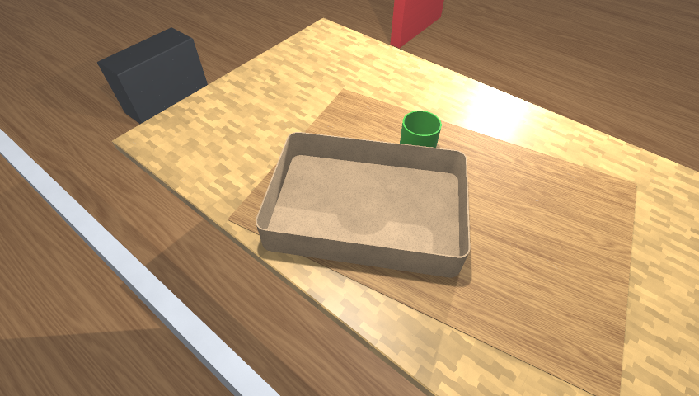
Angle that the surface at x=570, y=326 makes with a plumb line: 90°
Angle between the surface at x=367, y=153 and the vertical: 0°
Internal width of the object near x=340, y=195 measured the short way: 8.8 inches
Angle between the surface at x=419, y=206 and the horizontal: 0°
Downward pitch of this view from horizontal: 51°
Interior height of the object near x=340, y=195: 2.4 inches
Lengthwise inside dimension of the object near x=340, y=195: 12.9 inches
